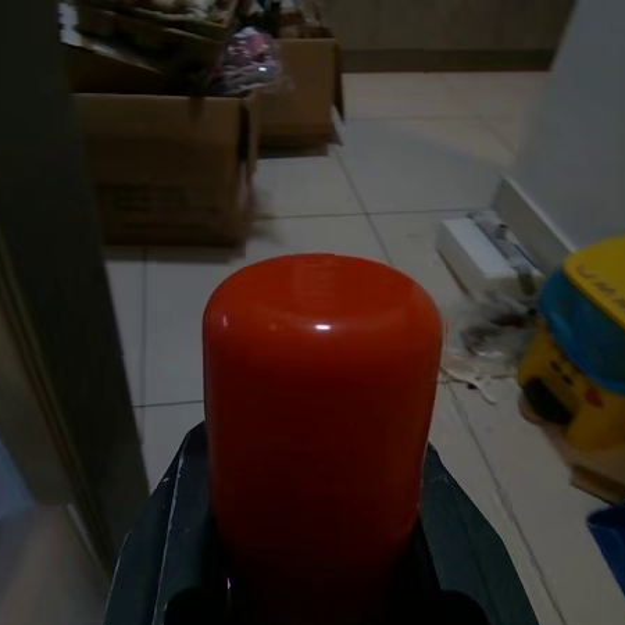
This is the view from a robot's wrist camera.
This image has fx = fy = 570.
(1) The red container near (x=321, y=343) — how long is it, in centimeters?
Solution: 4.2 centimeters
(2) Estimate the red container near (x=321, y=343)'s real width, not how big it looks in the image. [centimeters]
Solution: 2.6 centimeters
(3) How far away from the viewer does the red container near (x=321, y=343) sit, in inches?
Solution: 2.3 inches
